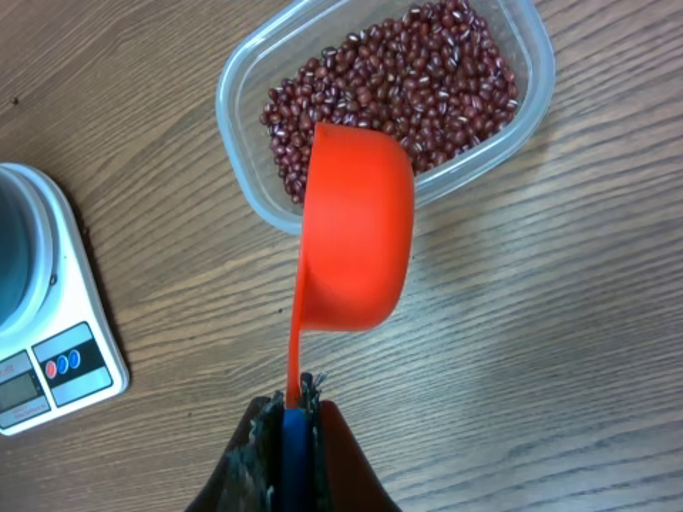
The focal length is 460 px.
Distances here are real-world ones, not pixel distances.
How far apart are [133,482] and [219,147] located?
10.80 inches

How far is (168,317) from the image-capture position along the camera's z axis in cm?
34.6

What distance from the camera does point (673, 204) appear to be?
0.821 feet

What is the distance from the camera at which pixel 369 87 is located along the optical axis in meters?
0.254

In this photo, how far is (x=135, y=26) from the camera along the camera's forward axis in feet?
1.161

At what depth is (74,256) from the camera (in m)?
0.347

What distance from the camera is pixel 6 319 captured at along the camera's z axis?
333 mm

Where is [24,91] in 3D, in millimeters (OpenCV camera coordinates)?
(-285, -148, 391)

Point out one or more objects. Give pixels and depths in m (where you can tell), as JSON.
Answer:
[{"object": "clear tub", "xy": [236, 157]}, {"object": "beans", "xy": [410, 71], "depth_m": 0.249}, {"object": "empty red scoop", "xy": [353, 233], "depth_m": 0.118}]

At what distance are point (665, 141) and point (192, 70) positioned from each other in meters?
0.304

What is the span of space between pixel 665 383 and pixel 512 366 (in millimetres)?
73

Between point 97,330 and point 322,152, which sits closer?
point 322,152

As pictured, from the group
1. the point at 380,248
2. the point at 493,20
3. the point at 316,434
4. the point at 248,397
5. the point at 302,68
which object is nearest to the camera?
the point at 316,434

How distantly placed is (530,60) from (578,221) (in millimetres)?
99

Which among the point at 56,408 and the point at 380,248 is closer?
the point at 380,248

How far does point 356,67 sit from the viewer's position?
0.846ft

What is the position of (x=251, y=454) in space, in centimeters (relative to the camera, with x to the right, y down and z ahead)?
(-1.3, 2.9, 6.7)

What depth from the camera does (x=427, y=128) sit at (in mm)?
241
